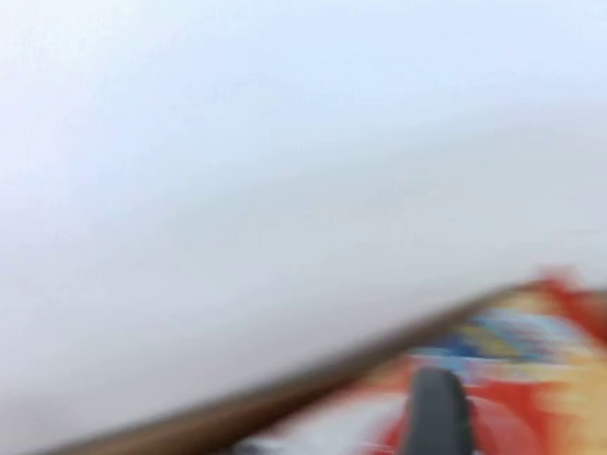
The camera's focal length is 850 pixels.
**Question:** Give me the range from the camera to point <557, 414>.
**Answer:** 12.4 in

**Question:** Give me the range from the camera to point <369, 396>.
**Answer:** 11.9 in

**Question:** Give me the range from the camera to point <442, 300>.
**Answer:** 14.1 in

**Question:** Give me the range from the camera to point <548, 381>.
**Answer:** 12.9 in

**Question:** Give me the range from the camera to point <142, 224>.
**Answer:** 10.9 in

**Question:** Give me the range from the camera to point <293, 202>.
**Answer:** 11.5 in

